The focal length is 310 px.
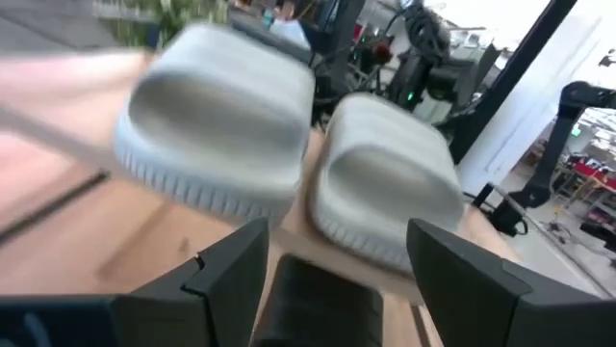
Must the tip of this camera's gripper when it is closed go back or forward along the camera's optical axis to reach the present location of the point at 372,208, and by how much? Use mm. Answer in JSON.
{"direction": "forward", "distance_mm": 65}

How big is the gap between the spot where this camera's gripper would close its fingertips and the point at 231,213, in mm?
49

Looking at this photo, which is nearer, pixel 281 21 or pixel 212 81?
pixel 212 81

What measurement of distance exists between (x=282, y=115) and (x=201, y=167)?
6.7 cm

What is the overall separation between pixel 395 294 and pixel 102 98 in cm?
22.3

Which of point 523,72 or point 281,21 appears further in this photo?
point 281,21

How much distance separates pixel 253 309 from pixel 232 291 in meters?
0.020

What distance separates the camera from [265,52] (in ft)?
0.743

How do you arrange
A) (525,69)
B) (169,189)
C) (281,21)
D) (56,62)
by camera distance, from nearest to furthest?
(169,189) < (56,62) < (525,69) < (281,21)

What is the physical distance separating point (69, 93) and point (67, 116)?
3.4cm

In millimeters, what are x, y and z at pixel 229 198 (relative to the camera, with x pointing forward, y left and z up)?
(129, 34, -9)

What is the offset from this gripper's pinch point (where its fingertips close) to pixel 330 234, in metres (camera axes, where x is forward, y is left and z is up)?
(0.053, 0.000, -0.011)

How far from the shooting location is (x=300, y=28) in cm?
125.0

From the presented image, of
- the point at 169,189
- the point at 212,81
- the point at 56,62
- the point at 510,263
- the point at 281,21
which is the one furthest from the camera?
the point at 281,21

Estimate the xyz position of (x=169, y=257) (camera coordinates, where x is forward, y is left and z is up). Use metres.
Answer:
(0.286, 0.130, -0.075)

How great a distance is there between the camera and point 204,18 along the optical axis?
470 mm

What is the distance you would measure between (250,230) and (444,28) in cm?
56.5

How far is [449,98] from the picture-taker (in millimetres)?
543

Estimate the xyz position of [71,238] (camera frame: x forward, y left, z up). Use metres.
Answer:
(0.259, 0.201, -0.052)

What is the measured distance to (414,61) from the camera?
55.0 cm

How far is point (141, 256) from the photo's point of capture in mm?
273

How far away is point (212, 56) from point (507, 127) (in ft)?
12.543

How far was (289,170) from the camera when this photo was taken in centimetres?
16.8

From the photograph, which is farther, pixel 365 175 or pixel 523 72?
pixel 523 72

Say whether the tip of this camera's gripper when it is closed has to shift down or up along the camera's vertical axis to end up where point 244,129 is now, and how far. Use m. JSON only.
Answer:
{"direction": "up", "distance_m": 0.045}

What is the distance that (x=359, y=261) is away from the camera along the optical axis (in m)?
0.170

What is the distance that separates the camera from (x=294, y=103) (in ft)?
0.621
